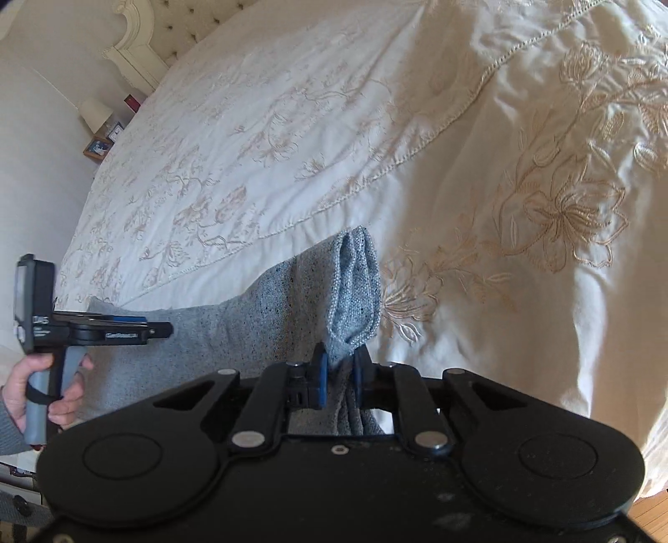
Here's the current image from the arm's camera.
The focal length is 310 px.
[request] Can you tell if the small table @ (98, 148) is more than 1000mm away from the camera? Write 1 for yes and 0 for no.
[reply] 1
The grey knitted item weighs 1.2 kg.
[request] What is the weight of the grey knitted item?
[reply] The grey knitted item weighs 1.2 kg.
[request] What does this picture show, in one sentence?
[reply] It shows a grey knitted item being handled with two grippers on a bed with a cream embroidered cover.
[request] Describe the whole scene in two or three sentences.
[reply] A black gripper in the foreground holds one end of a grey knitted fabric item over a bed with a cream, flower-embroidered cover. At the left, a hand holds another gripper device near the other end of the fabric. A cream tufted headboard and a lamp with picture frames are in the background.
